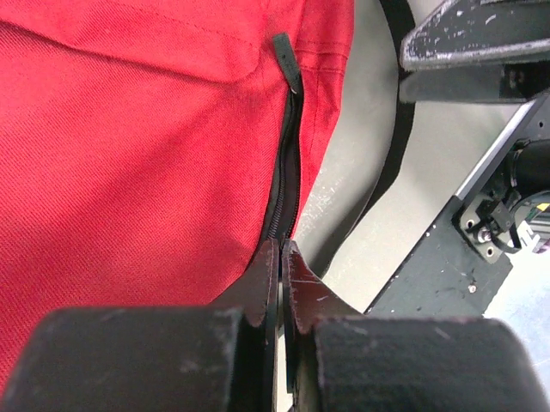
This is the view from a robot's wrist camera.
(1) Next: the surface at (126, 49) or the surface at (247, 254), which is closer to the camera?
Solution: surface at (126, 49)
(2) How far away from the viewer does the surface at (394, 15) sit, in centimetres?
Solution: 26.8
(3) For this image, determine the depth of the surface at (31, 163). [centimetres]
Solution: 15.9
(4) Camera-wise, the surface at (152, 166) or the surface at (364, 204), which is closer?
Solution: surface at (152, 166)
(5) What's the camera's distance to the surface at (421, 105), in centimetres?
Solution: 29.4
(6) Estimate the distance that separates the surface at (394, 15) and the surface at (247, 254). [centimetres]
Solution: 22.4
